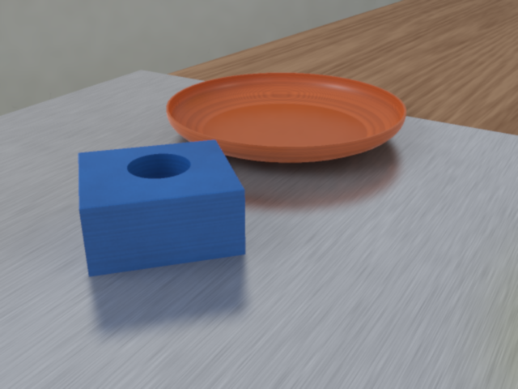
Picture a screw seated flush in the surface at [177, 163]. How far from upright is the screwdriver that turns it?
~90 deg
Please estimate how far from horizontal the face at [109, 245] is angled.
~90 deg
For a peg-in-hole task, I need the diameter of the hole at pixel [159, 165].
~31 mm
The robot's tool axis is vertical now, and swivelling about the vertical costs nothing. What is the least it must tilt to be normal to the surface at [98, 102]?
~0 deg
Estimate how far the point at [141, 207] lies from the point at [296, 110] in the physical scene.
~237 mm
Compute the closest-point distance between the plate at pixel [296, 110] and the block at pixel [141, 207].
~31 mm
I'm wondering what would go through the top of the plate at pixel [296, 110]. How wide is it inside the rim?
~165 mm
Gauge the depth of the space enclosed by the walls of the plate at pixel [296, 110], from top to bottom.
~19 mm
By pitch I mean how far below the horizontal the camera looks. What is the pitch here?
~26 deg
